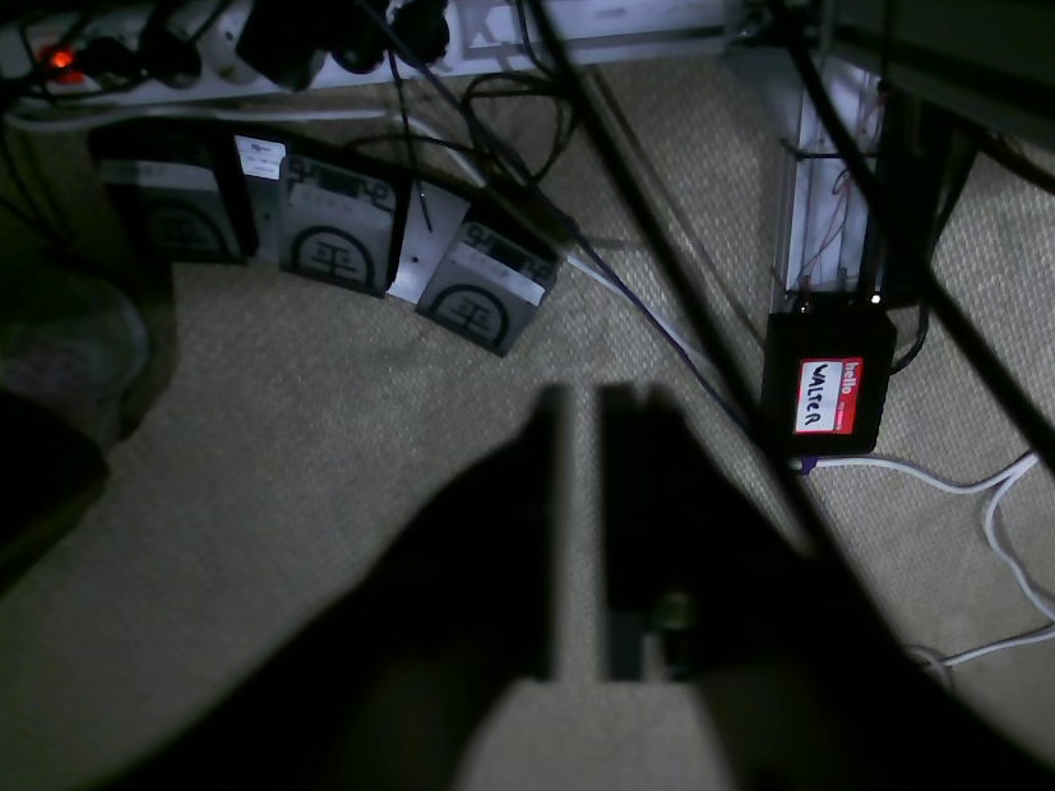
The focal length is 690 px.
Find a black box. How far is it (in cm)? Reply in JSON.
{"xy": [831, 379], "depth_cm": 58.5}
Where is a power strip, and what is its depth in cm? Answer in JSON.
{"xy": [221, 59], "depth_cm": 42.0}
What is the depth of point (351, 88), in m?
0.506
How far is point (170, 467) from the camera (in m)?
0.755
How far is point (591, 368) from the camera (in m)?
0.658
